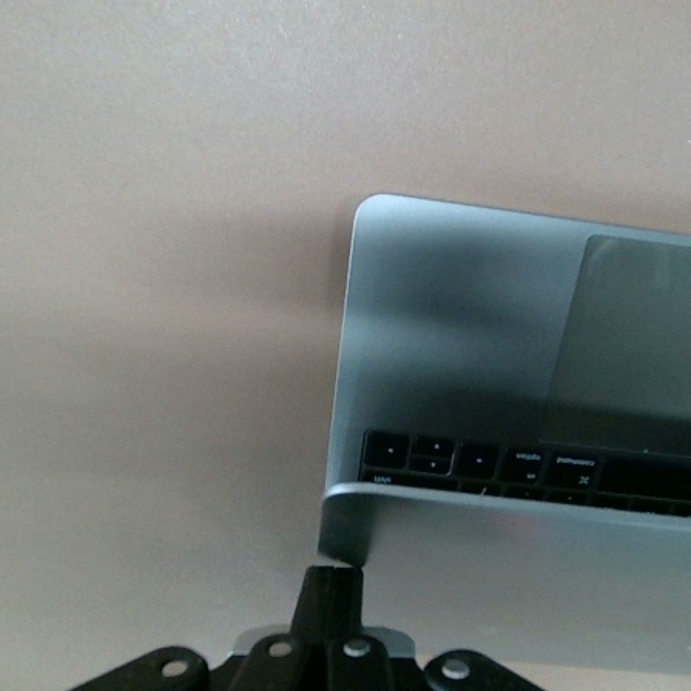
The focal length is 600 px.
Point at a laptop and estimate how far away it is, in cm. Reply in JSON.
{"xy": [593, 458], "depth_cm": 24.9}
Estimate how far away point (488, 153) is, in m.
0.207
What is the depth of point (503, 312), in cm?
22.4
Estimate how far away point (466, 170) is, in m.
0.210
